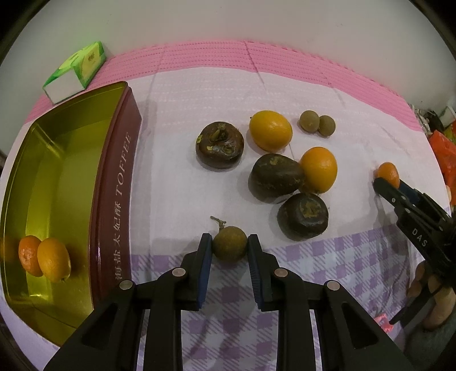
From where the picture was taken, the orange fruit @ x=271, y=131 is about 14 centimetres away.
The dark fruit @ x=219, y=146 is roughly 4 centimetres across.
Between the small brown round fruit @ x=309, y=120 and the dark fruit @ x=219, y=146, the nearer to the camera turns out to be the dark fruit.
